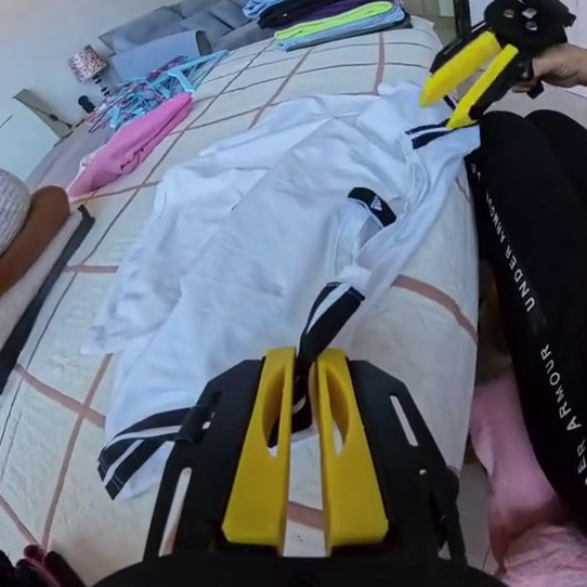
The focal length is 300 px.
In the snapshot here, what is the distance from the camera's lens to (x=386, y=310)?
24.9 centimetres

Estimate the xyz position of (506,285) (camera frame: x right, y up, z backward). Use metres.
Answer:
(0.267, 0.021, -0.333)

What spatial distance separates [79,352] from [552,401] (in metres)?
0.564

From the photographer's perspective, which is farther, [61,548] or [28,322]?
[28,322]

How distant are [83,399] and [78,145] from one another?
59.34 inches

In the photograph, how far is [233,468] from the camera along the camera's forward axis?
0.222 feet

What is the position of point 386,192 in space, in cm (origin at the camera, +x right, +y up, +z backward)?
(9.9, 11.2, -31.7)

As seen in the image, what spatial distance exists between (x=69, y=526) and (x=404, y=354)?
39.3cm

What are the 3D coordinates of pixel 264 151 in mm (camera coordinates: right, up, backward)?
(-40, 207, -423)

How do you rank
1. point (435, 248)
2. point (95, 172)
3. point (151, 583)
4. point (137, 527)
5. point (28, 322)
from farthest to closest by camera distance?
point (95, 172) > point (28, 322) > point (435, 248) > point (137, 527) > point (151, 583)

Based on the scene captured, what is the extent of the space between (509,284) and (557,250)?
2.92 inches

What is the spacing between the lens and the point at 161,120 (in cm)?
66.9

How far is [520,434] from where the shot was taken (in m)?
0.314

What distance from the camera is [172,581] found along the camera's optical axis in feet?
0.119

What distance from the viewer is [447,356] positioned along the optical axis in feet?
0.789

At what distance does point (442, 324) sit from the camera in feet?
0.818

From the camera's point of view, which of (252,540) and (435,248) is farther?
(435,248)

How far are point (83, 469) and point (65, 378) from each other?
139 mm

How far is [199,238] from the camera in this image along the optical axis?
0.365 m

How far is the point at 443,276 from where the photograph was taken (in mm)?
269

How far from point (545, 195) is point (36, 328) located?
2.654 ft

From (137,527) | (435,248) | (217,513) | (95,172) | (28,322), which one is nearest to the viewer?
(217,513)

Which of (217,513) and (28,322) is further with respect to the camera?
(28,322)
